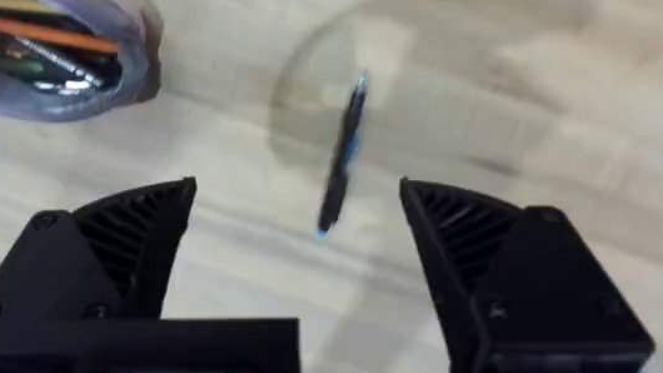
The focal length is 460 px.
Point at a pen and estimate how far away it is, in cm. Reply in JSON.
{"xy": [340, 155], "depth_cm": 37.9}
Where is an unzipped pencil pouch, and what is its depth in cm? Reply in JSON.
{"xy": [13, 43], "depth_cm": 35.0}
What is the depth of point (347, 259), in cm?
41.0
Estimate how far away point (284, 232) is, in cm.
40.9
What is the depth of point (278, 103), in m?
0.378
